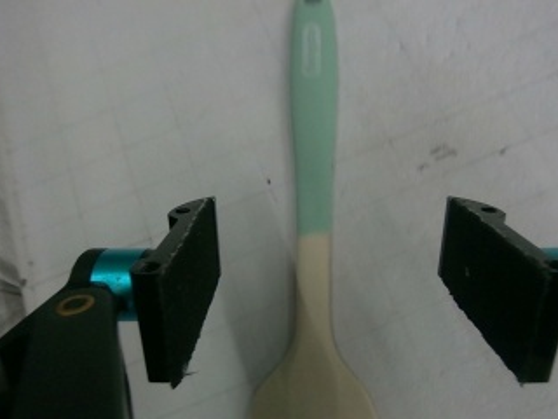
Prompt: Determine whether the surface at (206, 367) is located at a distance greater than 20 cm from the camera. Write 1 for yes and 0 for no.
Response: 0

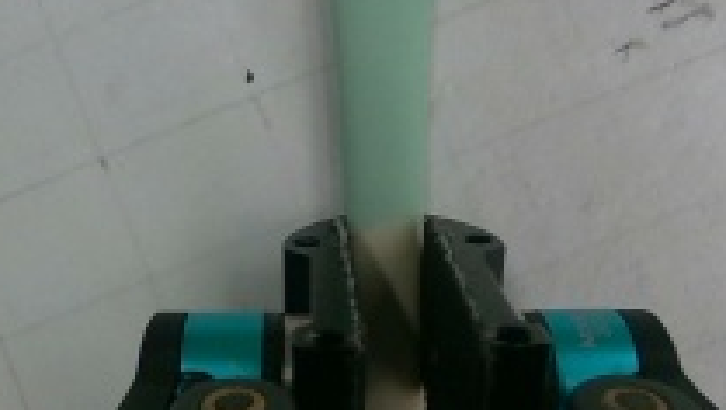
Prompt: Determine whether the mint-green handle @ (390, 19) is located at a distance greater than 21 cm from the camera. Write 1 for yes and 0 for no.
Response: 0

